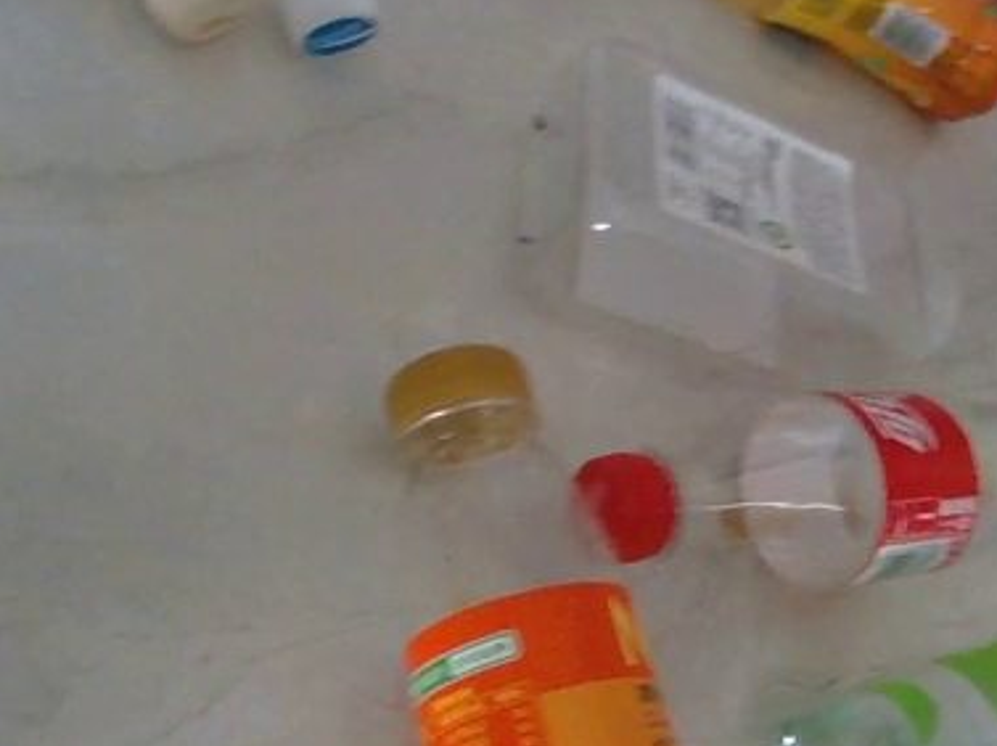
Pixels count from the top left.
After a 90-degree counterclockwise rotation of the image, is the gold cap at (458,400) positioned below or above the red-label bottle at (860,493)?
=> Below
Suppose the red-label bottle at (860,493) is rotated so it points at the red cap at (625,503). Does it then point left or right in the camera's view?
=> Left
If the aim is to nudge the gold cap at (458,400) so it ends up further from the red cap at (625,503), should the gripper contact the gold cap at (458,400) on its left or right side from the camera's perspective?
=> Right
